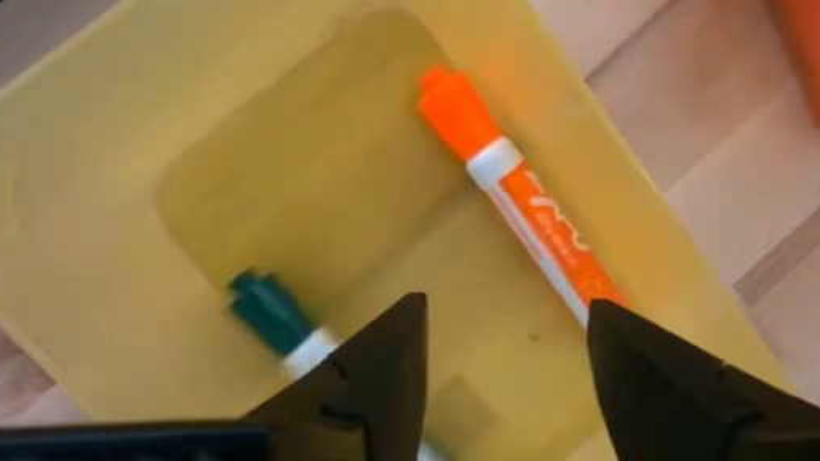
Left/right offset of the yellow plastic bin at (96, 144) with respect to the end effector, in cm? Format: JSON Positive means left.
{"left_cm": 12.9}
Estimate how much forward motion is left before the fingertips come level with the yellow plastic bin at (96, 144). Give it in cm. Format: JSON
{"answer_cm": 6.7}
